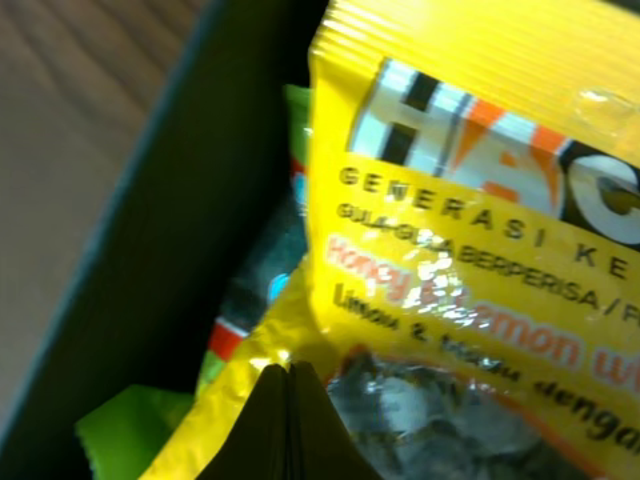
The green packet seen at (126, 427) and the spot at pixel (395, 47) differ in depth, and the closer of them is the spot at pixel (395, 47).
The spot at pixel (243, 414) and the spot at pixel (46, 80) differ in depth, and the closer of them is the spot at pixel (243, 414).
The spot at pixel (380, 175) and the spot at pixel (19, 60) differ in depth, and the closer of them is the spot at pixel (380, 175).
Measured from the camera, the spot at pixel (618, 286) is 0.077 metres away.
The straight-line distance between the green packet seen at (126, 427) and the spot at pixel (19, 60) is 0.152 metres.
